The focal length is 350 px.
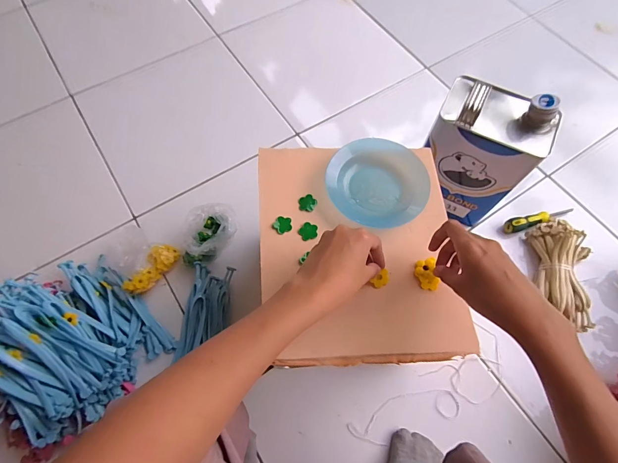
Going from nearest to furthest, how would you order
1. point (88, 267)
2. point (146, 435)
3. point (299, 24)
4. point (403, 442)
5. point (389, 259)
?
point (146, 435), point (389, 259), point (403, 442), point (88, 267), point (299, 24)

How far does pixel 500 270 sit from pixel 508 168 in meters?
0.305

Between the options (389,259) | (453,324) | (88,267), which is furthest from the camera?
(88,267)

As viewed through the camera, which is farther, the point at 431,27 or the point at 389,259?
the point at 431,27

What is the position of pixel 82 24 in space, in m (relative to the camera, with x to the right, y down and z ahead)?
(-0.779, -0.712, 1.190)

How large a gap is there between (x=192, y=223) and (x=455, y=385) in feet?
1.745

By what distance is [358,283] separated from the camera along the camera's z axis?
1.098 feet

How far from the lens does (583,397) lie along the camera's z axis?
0.783 feet

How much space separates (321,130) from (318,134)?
12 mm

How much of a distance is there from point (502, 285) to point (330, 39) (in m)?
0.979

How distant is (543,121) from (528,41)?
1.833ft

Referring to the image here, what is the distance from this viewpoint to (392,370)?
592mm

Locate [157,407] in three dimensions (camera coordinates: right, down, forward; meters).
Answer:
(-0.092, 0.107, 0.211)

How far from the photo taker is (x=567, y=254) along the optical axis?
2.082 feet

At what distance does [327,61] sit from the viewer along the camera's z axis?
3.532ft

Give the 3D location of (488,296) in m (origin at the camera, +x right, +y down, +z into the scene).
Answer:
(0.155, 0.056, 0.299)

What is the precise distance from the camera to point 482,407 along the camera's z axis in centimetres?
56.6

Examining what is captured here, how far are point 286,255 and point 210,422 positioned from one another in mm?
223

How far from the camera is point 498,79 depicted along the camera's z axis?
96.7 centimetres

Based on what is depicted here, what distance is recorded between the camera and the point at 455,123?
0.521 meters

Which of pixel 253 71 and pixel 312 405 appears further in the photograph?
pixel 253 71

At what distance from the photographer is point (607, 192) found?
963 millimetres

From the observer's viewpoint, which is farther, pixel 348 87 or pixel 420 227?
pixel 348 87
